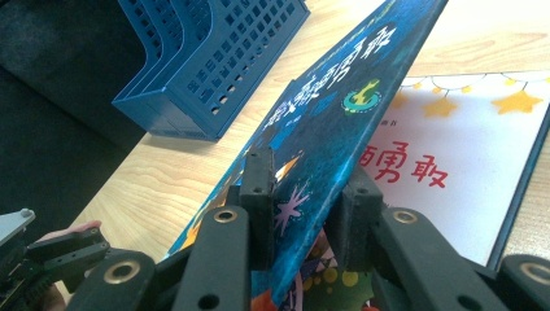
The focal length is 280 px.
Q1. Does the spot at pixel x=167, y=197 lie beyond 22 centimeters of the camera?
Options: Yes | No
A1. Yes

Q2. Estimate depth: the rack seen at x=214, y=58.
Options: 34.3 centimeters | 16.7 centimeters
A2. 34.3 centimeters

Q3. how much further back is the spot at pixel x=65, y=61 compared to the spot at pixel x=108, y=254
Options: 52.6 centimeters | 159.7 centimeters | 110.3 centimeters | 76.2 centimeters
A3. 76.2 centimeters

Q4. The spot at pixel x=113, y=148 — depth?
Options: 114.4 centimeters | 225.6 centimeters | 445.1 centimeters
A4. 114.4 centimeters

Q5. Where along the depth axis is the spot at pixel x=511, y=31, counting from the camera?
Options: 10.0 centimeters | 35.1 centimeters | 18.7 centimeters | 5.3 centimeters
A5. 18.7 centimeters

